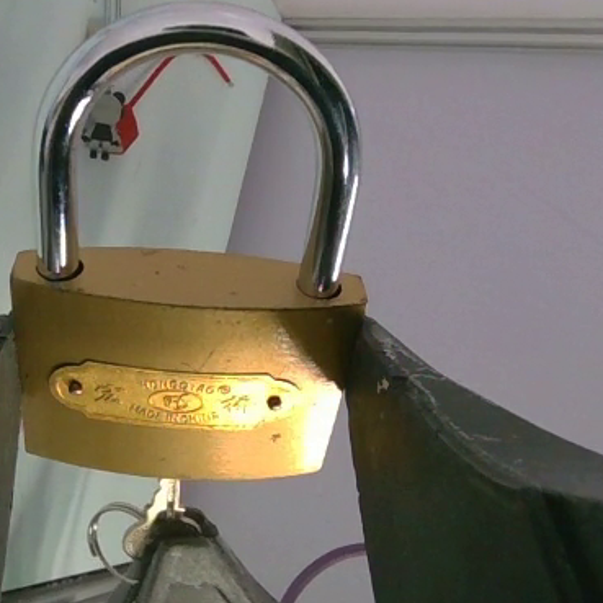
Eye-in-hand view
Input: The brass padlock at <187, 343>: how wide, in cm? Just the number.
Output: 5.4
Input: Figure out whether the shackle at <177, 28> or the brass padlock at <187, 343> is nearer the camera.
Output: shackle
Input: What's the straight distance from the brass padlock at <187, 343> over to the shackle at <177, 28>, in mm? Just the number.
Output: 57
